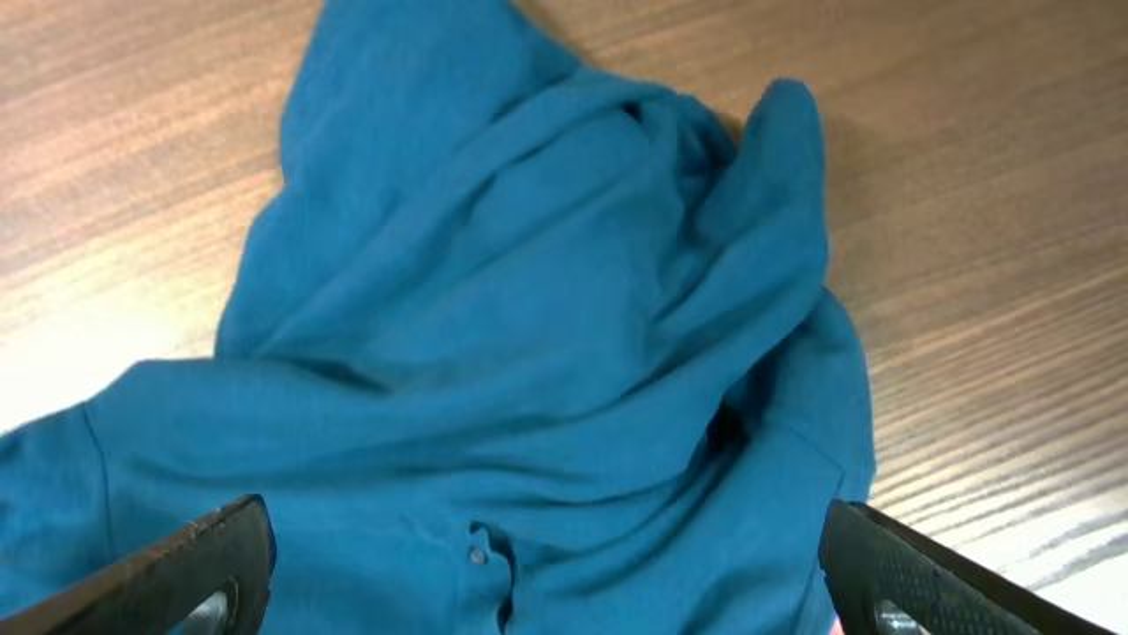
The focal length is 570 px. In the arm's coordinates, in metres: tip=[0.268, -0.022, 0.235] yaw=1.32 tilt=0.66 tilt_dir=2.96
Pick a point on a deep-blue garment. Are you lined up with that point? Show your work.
Deep-blue garment: pixel (534, 373)
Spot straight below the gripper: (581, 472)
Error right in the picture ≈ -0.025 m
Error up in the picture ≈ 0.052 m
Picture right, in the arm's axes = (cos(yaw), sin(yaw)) = (cos(1.32), sin(1.32)) = (0.248, 0.969)
Picture up, in the arm's axes = (-sin(yaw), cos(yaw)) = (-0.969, 0.248)
Move = error right * picture right + error up * picture up = -0.025 * (0.248, 0.969) + 0.052 * (-0.969, 0.248) = (-0.057, -0.011) m
New position = tip + move = (0.268, -0.022) + (-0.057, -0.011) = (0.211, -0.033) m
Distance to move = sqrt((-0.057)^2 + (-0.011)^2) = 0.058 m
Lined up (within 0.02 m)? 0.058 >= 0.02, so no
